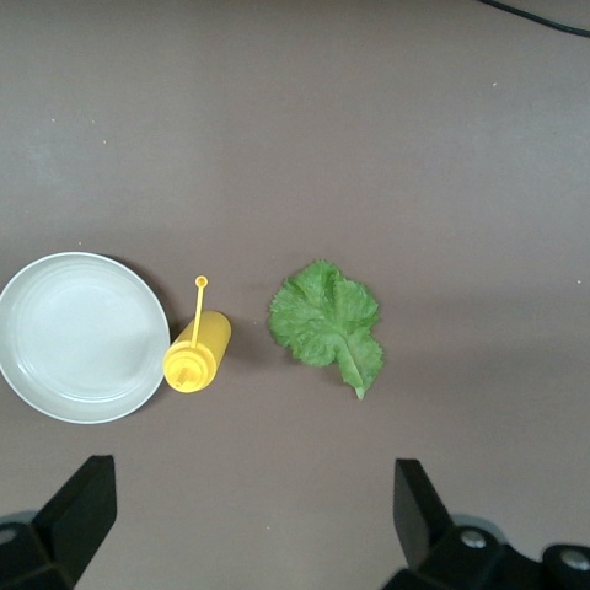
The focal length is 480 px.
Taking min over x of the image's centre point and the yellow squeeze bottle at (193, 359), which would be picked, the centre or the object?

The object

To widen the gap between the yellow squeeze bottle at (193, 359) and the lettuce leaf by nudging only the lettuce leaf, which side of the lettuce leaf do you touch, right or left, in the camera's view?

Left

